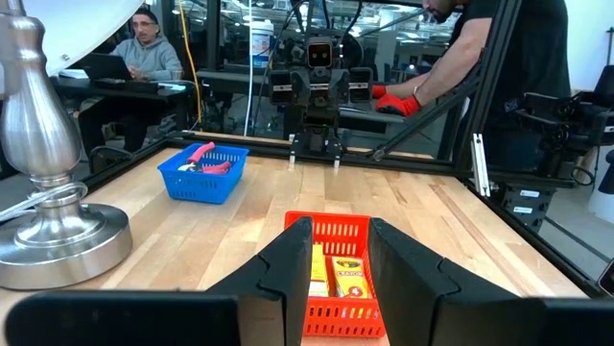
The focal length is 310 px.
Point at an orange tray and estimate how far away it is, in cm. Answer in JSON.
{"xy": [338, 316], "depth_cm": 27.2}
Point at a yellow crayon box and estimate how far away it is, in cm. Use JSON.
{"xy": [352, 287], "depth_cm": 33.2}
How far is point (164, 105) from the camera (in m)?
2.212
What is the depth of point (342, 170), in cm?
75.1
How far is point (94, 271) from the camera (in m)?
0.330
